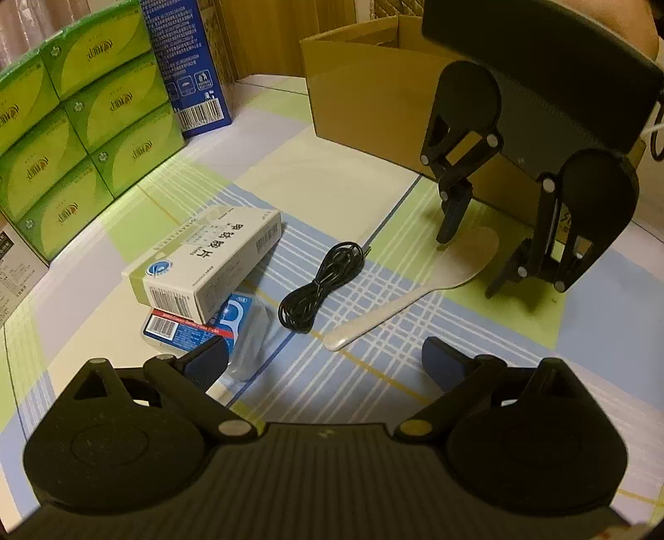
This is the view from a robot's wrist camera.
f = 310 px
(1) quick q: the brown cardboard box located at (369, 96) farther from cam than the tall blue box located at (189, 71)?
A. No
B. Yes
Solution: A. No
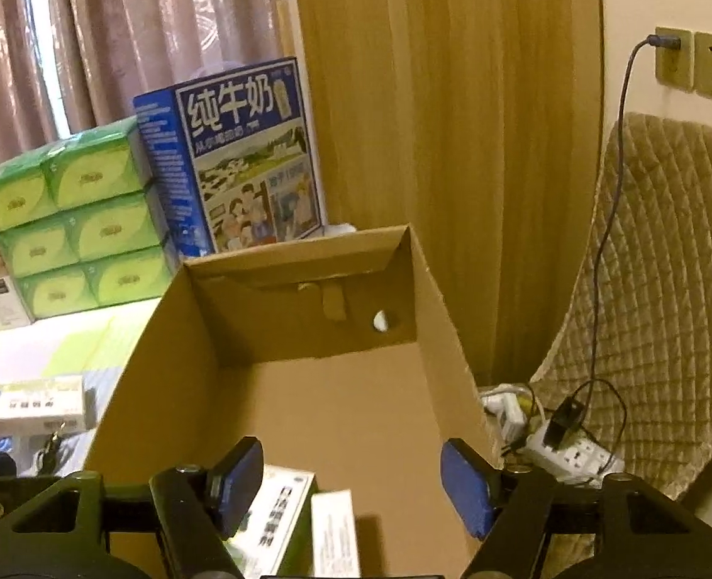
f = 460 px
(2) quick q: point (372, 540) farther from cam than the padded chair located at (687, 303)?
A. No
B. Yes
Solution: A. No
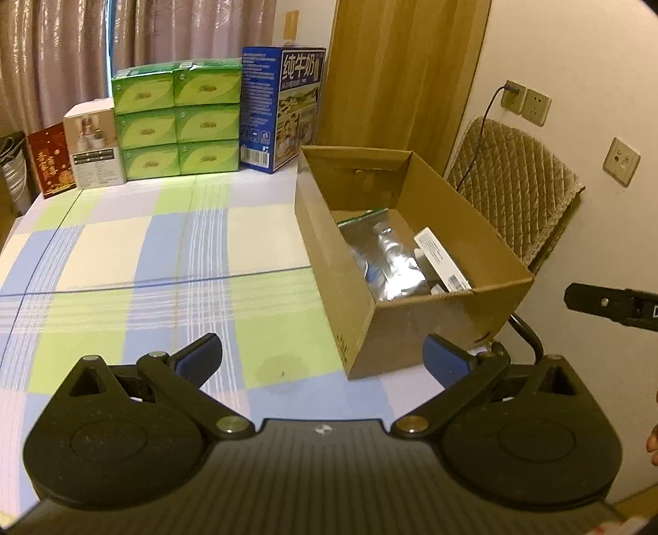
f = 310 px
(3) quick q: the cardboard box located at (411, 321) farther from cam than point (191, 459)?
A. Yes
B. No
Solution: A. Yes
